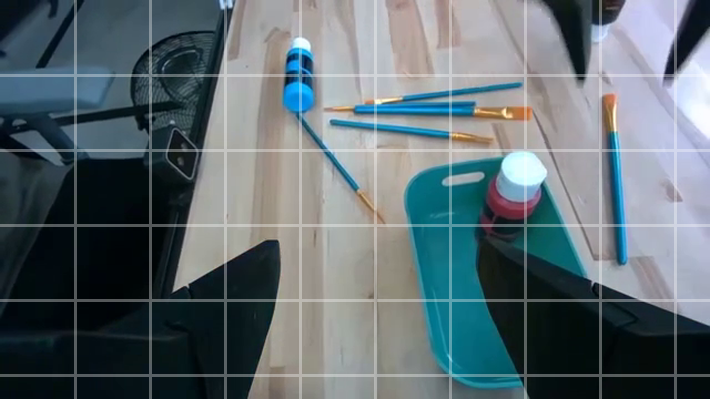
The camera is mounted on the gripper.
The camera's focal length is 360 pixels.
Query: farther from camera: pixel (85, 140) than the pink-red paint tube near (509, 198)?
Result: yep
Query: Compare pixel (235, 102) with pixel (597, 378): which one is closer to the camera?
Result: pixel (597, 378)
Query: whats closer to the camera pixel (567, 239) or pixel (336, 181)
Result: pixel (567, 239)
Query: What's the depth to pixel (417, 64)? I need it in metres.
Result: 0.428 m
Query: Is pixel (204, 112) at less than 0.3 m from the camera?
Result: nope
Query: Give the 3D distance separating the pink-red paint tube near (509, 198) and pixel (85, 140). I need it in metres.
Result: 2.047 m
